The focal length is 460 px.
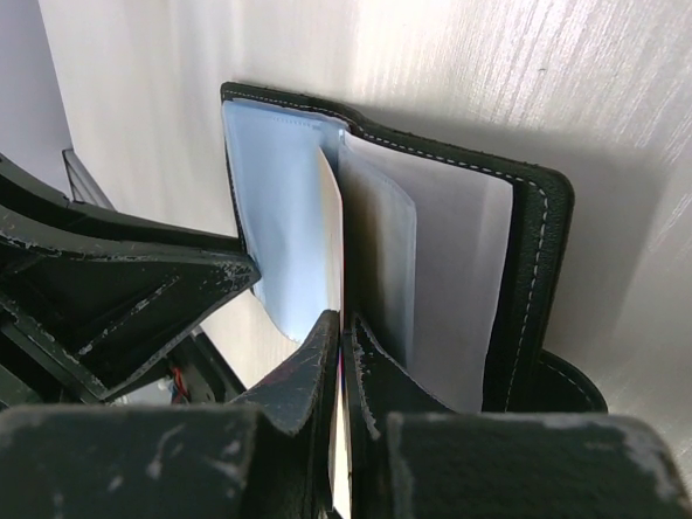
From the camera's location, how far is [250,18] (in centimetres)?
16.8

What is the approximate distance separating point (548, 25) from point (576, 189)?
0.109 feet

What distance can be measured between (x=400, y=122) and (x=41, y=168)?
574mm

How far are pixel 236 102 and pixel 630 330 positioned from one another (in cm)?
14.9

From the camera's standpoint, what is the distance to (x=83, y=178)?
508 millimetres

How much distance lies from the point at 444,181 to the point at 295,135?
0.065m

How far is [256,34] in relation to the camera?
6.63 inches

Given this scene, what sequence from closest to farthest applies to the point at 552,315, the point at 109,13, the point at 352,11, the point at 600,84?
the point at 600,84 → the point at 552,315 → the point at 352,11 → the point at 109,13

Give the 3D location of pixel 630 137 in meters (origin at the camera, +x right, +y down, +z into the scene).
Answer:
(0.053, -0.023, 0.083)

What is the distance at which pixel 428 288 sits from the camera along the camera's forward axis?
13.0cm

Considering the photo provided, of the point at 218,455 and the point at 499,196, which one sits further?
the point at 499,196

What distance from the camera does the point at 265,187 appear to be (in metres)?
0.178

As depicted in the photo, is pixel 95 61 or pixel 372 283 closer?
pixel 372 283

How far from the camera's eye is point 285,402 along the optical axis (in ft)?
0.252

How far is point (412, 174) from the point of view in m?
0.117

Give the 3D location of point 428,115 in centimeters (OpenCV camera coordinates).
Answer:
(2.2, -3.8, 11.9)

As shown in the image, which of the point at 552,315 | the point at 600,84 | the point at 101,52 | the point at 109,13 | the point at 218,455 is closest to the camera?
the point at 218,455

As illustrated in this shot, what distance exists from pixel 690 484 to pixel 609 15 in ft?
0.315

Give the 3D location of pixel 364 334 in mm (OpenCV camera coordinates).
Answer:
(5, 19, 118)

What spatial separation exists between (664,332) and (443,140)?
0.215 ft

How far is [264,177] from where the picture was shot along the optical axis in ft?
0.576

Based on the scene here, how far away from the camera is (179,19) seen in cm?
21.4

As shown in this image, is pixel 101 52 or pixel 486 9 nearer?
pixel 486 9
